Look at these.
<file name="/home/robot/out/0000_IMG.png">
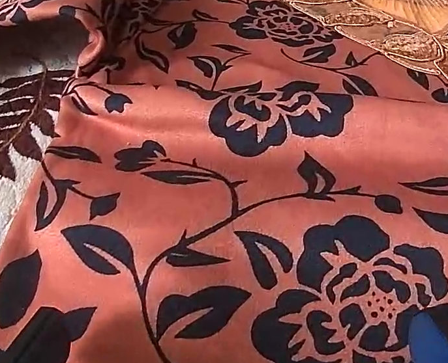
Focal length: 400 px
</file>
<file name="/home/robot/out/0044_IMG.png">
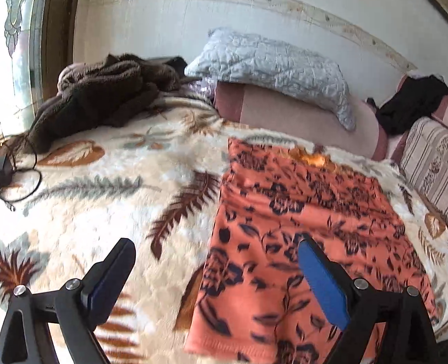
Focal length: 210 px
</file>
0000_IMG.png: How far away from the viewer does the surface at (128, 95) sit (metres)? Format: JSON {"answer_m": 0.188}
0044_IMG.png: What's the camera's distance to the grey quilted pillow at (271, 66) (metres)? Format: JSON {"answer_m": 0.599}
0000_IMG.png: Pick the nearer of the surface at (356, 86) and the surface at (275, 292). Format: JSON {"answer": "surface at (275, 292)"}
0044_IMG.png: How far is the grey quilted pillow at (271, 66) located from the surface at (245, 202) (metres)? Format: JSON {"answer_m": 0.494}
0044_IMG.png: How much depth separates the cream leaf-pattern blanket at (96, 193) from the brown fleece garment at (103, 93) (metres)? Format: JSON {"answer_m": 0.149}
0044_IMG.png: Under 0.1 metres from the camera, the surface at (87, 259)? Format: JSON {"answer": false}
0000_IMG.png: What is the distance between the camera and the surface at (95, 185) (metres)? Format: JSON {"answer_m": 0.159}
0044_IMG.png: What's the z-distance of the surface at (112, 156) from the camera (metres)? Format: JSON {"answer_m": 0.386}
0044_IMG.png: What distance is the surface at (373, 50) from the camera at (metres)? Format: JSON {"answer_m": 0.738}
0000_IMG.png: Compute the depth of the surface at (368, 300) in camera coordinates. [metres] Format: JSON {"answer_m": 0.126}
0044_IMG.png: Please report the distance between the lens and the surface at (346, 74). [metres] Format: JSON {"answer_m": 0.841}
